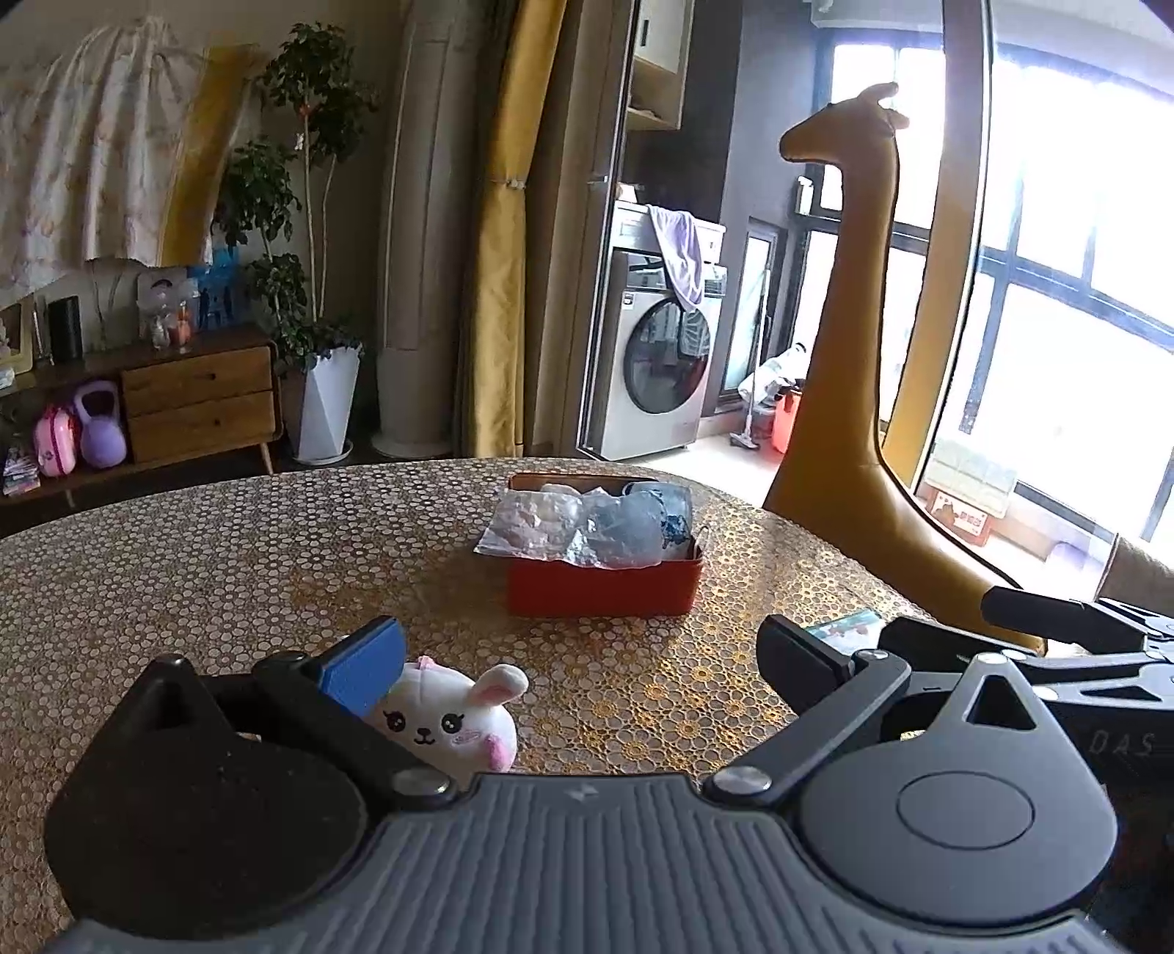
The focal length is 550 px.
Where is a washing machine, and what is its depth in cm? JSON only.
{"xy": [654, 346], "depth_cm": 197.4}
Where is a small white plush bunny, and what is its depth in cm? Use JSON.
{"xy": [450, 720], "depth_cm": 28.4}
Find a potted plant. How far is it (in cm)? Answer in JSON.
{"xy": [307, 78], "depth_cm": 115.7}
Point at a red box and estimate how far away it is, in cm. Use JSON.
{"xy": [540, 588], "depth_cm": 47.7}
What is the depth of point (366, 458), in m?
1.828
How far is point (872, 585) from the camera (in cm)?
58.5
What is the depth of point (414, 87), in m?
1.321
